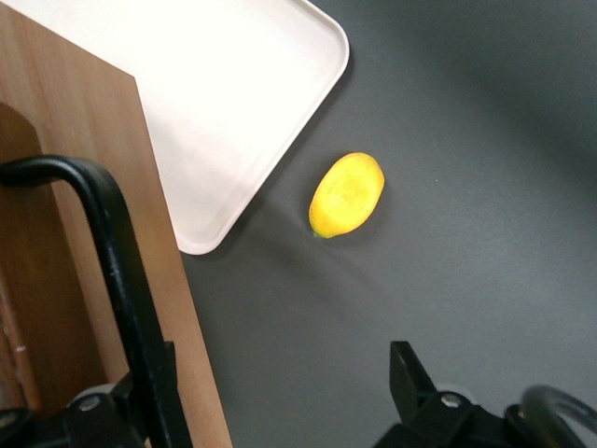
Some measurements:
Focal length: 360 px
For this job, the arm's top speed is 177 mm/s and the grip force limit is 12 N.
How far is the spot near (117, 253) from the end of the gripper fingers?
3.1 in
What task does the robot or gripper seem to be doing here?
It seems to be getting ready to pick up an object from the grey surface.
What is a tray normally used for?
Carrying or holding items
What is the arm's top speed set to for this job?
177 mm/s
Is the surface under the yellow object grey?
Yes, the surface under it is grey.
